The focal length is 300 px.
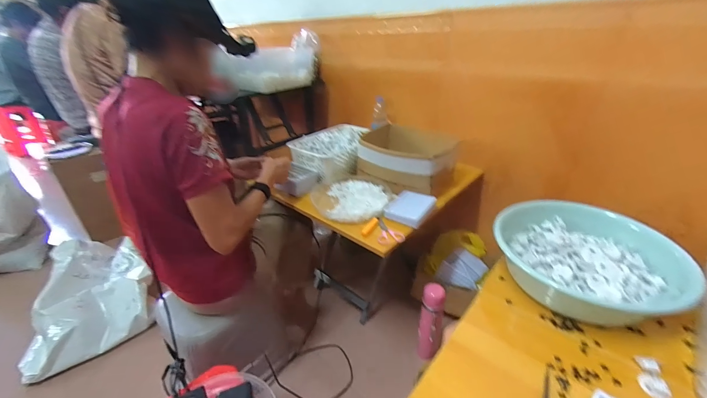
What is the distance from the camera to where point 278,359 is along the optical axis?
3.029 ft

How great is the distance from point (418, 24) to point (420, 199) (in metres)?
0.599

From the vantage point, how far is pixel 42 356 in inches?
37.01

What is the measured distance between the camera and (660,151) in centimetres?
79.1

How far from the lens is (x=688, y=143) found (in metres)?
0.747

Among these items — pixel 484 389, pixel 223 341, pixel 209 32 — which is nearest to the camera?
pixel 484 389

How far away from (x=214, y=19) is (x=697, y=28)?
1.015m

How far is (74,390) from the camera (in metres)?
1.028

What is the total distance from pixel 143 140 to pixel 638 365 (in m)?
0.921

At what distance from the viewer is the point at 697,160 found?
744 mm

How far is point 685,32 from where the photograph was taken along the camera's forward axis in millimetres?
642

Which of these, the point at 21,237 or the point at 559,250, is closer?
the point at 559,250

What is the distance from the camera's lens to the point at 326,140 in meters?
1.062

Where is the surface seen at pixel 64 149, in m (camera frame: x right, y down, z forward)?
(-1.328, -0.230, 1.398)

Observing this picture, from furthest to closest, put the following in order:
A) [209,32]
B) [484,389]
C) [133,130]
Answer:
[209,32], [133,130], [484,389]

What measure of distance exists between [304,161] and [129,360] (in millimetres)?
1059

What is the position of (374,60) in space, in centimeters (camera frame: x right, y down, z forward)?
(8.1, -52.5, 115.6)

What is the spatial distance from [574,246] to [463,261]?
517 mm

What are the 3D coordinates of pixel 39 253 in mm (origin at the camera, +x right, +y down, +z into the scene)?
(-1383, 239, 1342)

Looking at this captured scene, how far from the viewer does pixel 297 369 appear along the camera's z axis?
94.7 cm

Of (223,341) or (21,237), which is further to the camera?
(21,237)

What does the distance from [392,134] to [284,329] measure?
0.747 meters

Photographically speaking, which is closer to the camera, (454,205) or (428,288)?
(428,288)
